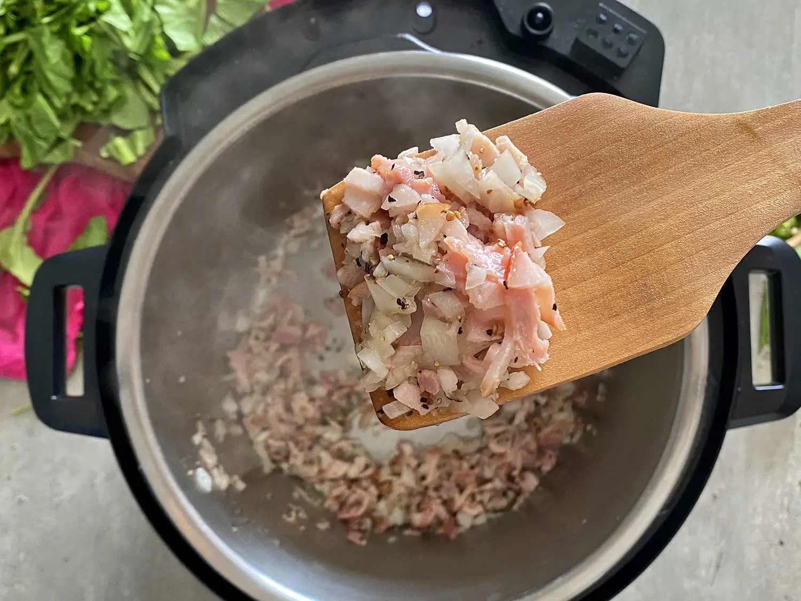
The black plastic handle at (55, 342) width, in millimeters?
It's about 30 millimeters across.
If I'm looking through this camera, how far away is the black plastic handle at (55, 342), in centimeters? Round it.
The depth is 41 centimeters.
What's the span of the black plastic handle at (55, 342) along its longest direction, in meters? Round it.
About 0.08 meters, I think.
